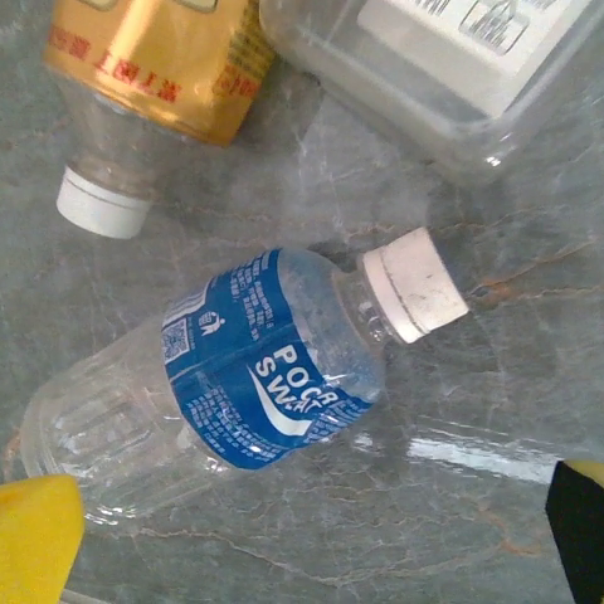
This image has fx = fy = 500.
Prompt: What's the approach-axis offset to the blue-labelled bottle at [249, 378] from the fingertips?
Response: 5.0 centimeters

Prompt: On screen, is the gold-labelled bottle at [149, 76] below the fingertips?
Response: no

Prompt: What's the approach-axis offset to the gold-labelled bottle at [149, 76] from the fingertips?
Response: 8.2 centimeters

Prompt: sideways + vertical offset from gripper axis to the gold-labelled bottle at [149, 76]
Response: left 4.6 centimeters; up 6.9 centimeters

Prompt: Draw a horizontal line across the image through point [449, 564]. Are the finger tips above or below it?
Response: above

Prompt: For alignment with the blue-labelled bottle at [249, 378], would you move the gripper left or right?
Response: left

